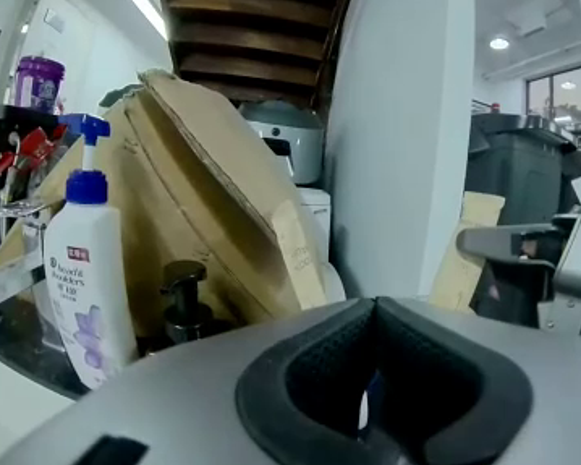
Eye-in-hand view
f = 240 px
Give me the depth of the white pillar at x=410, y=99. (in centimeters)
roughly 58.0 cm
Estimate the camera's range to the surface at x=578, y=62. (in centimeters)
roughly 203.8 cm
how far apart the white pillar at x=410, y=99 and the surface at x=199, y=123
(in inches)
roughly 24.6 in
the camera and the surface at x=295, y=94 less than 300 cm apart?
yes
